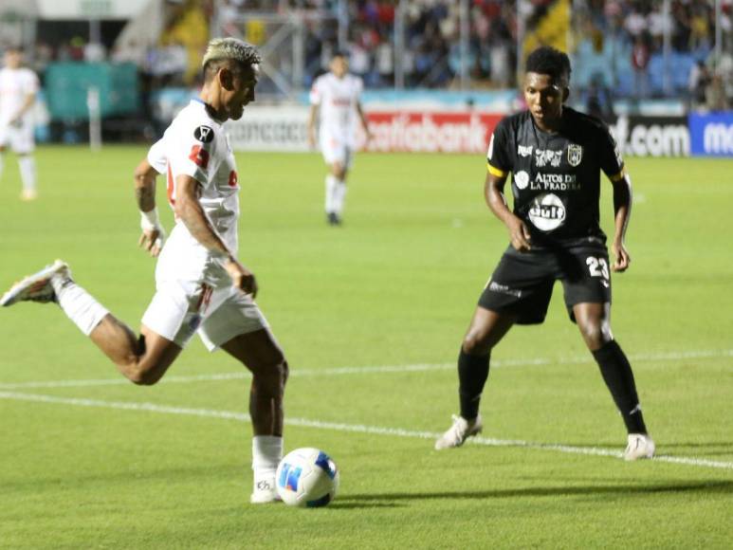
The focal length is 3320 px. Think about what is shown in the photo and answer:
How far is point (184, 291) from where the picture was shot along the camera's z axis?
14555mm

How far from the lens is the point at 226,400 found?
2075 cm

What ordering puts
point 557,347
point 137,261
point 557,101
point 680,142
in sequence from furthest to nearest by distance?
point 680,142 > point 137,261 > point 557,347 > point 557,101

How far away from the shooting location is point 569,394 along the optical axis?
68.4 feet

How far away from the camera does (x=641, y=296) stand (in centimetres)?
3102

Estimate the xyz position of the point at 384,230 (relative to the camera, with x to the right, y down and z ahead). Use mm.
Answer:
(242, -593, 44656)

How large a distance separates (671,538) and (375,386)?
8.28 metres

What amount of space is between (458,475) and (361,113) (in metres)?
33.2

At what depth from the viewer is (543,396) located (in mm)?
20750

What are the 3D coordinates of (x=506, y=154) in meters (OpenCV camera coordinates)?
(0.74, -0.64, 17.50)

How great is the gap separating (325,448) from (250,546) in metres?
4.38

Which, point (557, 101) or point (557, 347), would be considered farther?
point (557, 347)

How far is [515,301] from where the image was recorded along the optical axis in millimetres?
17359

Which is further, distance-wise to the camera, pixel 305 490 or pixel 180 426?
pixel 180 426

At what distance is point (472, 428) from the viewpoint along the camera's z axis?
17781mm

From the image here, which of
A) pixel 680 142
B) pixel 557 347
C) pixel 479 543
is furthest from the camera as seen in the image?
pixel 680 142

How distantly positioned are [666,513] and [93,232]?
1204 inches

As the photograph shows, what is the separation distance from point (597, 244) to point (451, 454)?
4.38ft

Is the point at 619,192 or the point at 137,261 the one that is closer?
the point at 619,192

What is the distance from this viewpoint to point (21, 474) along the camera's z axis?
16.4m

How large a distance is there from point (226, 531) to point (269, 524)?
331 millimetres

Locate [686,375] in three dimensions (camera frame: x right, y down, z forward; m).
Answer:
(2.12, 0.67, 22.09)

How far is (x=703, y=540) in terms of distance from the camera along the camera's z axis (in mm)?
13414
